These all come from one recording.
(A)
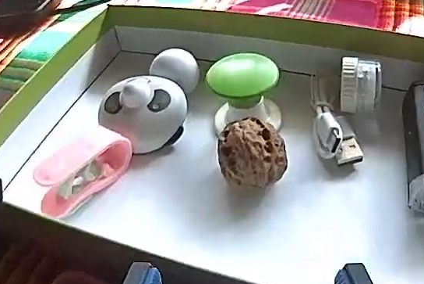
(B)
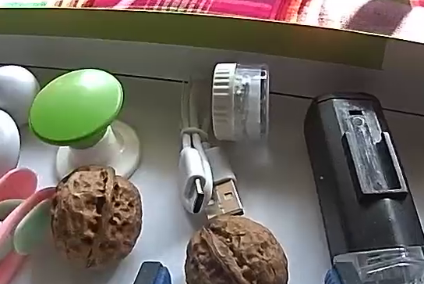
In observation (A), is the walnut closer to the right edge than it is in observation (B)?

yes

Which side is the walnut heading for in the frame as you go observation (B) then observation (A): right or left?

right

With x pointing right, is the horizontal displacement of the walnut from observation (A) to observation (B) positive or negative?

negative

